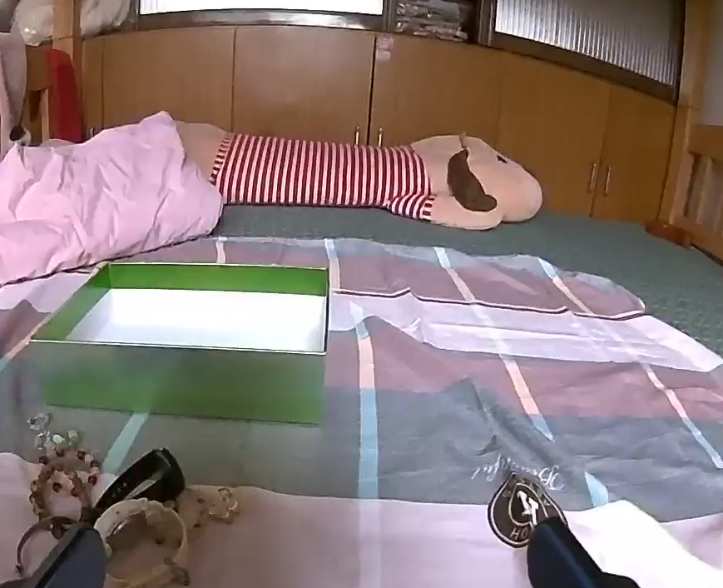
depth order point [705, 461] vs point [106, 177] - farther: point [106, 177]
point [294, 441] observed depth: 16 inches
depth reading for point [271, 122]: 54 inches
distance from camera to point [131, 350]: 16 inches
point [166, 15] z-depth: 50 inches
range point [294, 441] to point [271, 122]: 45 inches
